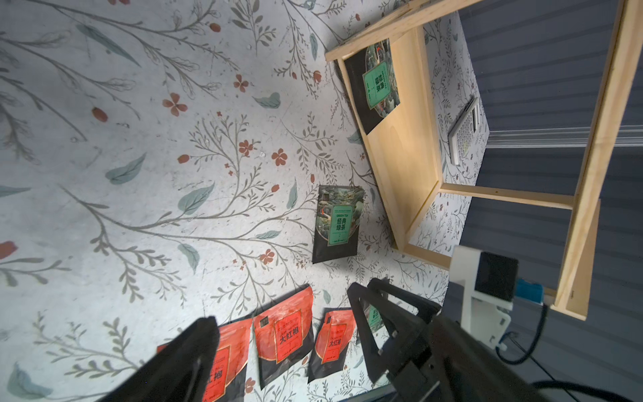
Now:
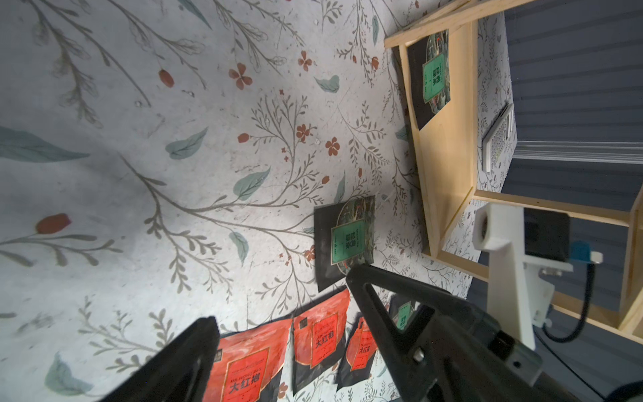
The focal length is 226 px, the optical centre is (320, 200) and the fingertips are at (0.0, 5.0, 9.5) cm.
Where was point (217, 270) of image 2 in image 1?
[169, 279]
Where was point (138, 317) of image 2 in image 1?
[92, 327]
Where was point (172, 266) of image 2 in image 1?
[122, 279]
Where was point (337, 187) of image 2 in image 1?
[288, 193]
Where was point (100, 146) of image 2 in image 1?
[39, 180]
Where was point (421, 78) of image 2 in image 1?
[362, 87]
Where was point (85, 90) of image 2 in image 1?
[21, 133]
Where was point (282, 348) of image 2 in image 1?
[244, 346]
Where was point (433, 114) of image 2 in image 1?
[381, 118]
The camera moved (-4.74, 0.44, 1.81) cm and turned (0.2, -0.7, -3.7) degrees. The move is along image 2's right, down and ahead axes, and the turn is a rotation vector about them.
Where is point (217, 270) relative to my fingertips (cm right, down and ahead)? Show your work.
In image 1: (169, 279)
Lens distortion: small
Without the rotation = (169, 279) rotated by (-0.2, 0.7, 3.7) degrees = (168, 269)
Shift in x = 168 - 217 = -49 px
Pixels from centre = 168 - 320 = -152 px
Depth = (focal length * move right - pixels from centre * move ahead) / shift = (226 * (-4.74) - (-152) * 1.81) / (-49) = (-1071.24 - (-275.12)) / (-49) = -796.12 / (-49) = 16.2 cm
Right of the camera: about -7.4 cm
Down from the camera: about 4.7 cm
From the fingertips = (right, down, depth) - fingertips = (-7.4, 4.7, 16.2) - (0.0, 5.0, 9.5) = (-7.4, -0.3, 6.7) cm
Between the fingers? no
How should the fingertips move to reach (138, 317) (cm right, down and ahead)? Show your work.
In image 1: (92, 327)
Lens distortion: small
Without the rotation = (92, 327) rotated by (-0.2, 0.7, 3.7) degrees = (89, 312)
Shift in x = 89 - 138 = -49 px
Pixels from centre = 89 - 320 = -231 px
Depth = (focal length * move right - pixels from centre * move ahead) / shift = (226 * (-4.74) - (-231) * 1.81) / (-49) = (-1071.24 - (-418.11)) / (-49) = -653.13 / (-49) = 13.3 cm
Right of the camera: about -10.8 cm
Down from the camera: about 6.5 cm
From the fingertips = (right, down, depth) - fingertips = (-10.8, 6.5, 13.3) - (0.0, 5.0, 9.5) = (-10.8, 1.5, 3.8) cm
Between the fingers? no
